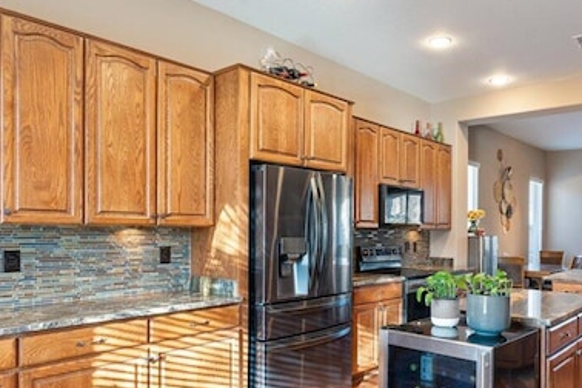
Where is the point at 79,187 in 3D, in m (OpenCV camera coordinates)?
(-1.08, -0.02, 2.72)

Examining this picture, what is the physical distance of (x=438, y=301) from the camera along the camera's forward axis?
6.98 ft

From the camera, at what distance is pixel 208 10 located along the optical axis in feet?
11.9

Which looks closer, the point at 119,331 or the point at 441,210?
the point at 119,331

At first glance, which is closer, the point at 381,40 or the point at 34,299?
the point at 34,299

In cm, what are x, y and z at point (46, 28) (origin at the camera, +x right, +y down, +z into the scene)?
(-118, -80, 266)

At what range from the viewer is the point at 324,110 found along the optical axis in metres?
3.70

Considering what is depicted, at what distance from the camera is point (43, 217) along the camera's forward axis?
2.59m

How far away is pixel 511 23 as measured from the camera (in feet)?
11.3

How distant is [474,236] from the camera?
5.49m

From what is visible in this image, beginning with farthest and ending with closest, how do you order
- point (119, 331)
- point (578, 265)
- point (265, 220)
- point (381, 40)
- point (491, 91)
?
point (578, 265), point (491, 91), point (381, 40), point (265, 220), point (119, 331)

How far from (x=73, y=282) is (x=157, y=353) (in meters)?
0.67

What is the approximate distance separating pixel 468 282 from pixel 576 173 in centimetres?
744

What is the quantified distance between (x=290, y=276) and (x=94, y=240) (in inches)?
47.0

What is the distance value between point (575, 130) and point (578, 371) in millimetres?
5270

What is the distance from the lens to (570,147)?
7901 mm

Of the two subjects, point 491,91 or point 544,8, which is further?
point 491,91

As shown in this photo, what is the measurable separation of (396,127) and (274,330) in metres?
2.94

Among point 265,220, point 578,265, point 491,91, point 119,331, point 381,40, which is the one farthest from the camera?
point 578,265

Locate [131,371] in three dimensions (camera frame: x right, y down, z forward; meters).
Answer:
(-0.82, 0.94, 2.59)

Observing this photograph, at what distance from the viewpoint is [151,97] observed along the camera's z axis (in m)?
3.02

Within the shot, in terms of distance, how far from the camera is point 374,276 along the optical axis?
4.36 meters

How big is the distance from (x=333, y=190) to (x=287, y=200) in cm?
46
